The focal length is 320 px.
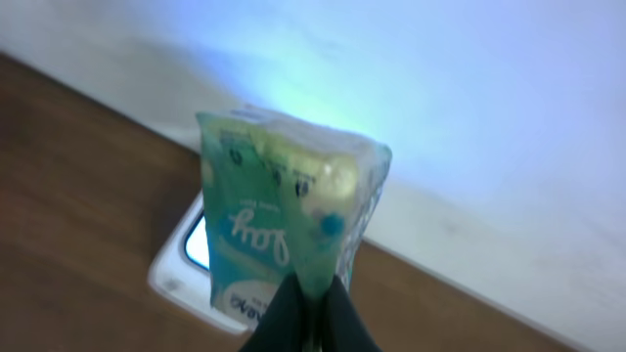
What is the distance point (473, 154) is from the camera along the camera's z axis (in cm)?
22.5

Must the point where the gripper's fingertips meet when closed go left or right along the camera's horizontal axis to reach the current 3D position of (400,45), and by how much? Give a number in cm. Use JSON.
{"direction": "right", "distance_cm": 5.2}

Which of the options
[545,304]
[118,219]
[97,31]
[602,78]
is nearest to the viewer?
[602,78]

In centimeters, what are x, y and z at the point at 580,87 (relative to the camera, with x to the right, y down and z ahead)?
(14.1, -4.6, 16.4)

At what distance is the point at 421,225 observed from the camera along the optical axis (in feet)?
1.05

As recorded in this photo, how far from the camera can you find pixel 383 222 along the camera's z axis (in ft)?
1.11

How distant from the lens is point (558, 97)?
0.564 feet

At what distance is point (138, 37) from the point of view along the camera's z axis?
0.25 meters

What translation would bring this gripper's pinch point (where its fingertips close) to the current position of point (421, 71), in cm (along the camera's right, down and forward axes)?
(6.7, -9.7, 9.5)

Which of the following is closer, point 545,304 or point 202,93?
point 202,93

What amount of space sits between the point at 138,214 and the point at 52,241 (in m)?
0.07

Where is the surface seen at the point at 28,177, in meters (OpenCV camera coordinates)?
(-0.258, 0.002, 0.288)

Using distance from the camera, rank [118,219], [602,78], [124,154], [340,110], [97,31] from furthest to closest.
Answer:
[124,154] > [118,219] > [97,31] > [340,110] > [602,78]

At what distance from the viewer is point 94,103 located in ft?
1.12

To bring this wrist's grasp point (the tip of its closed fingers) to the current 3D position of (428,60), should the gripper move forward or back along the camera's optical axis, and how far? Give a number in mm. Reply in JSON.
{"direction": "forward", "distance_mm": 88}

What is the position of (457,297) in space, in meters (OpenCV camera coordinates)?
(0.179, 0.150, 0.384)

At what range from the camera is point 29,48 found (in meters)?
0.32

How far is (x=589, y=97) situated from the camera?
0.547 ft

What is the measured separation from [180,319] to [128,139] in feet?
0.63

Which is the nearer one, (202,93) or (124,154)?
(202,93)

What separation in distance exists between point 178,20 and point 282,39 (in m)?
0.08

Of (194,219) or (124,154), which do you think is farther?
(124,154)

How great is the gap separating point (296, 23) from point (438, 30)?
0.08m

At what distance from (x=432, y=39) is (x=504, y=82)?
0.156 feet

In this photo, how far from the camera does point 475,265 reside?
34.5 cm

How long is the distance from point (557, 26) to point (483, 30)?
0.100 ft

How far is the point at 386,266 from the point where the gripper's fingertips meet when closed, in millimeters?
300
